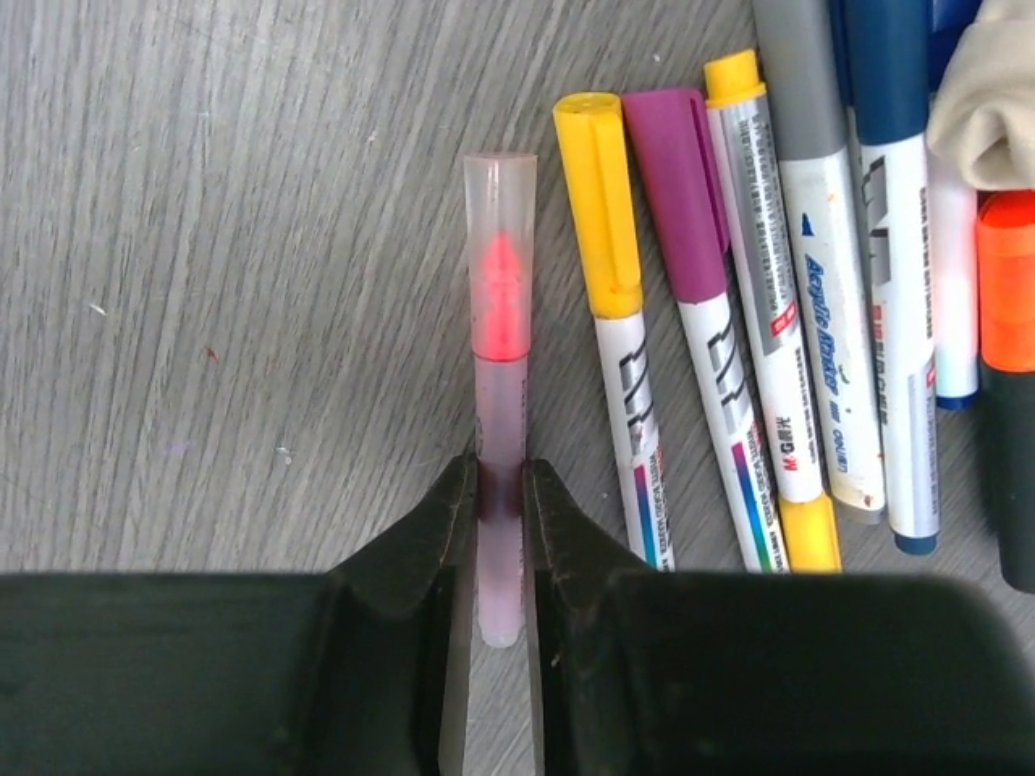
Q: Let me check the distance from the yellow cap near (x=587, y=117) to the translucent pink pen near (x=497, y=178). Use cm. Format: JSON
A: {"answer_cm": 1.9}
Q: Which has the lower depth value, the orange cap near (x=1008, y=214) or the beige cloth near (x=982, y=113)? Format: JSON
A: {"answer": "beige cloth"}
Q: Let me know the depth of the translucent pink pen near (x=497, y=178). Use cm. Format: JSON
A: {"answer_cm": 11.3}
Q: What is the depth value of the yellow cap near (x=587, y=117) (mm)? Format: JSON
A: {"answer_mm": 109}
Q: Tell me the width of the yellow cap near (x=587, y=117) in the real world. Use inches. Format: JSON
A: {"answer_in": 0.4}
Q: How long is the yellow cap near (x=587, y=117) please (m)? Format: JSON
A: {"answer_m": 0.042}
